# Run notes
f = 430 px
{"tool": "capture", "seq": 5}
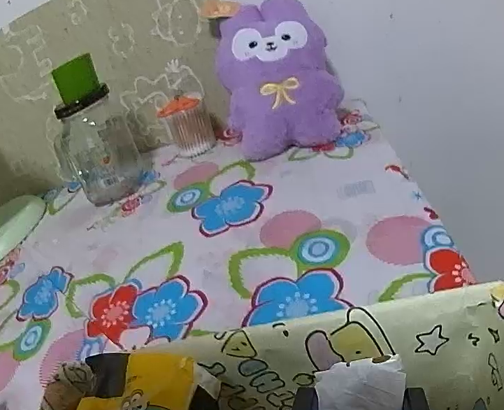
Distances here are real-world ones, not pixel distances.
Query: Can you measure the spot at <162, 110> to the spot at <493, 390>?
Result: 19 inches
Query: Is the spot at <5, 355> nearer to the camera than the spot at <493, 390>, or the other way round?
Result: the spot at <493, 390>
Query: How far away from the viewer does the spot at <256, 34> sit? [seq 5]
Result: 20 inches
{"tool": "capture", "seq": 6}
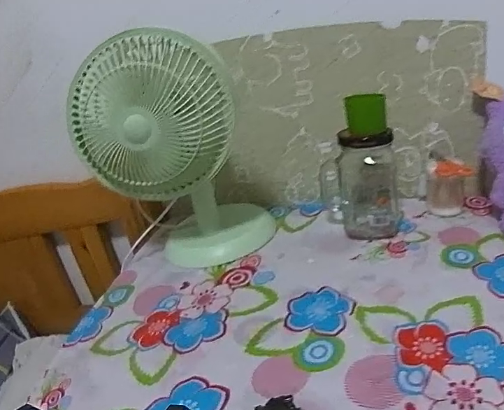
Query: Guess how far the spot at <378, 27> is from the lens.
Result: 23 inches
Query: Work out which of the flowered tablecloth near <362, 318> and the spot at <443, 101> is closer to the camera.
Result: the flowered tablecloth near <362, 318>
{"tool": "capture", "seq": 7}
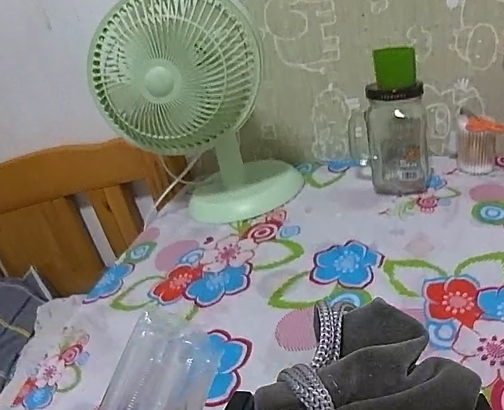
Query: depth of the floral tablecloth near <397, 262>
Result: 16 inches
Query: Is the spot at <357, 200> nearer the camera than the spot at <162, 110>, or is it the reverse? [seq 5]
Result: the spot at <357, 200>
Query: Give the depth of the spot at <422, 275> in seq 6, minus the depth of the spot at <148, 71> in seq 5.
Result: -6 inches
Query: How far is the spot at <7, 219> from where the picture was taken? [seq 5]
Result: 23 inches
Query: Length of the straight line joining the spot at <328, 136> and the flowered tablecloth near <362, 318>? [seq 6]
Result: 13 inches
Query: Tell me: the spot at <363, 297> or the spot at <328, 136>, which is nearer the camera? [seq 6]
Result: the spot at <363, 297>
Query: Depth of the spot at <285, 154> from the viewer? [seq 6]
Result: 27 inches
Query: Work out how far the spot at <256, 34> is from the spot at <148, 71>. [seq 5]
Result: 7 inches
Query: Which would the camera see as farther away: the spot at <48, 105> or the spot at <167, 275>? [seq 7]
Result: the spot at <48, 105>
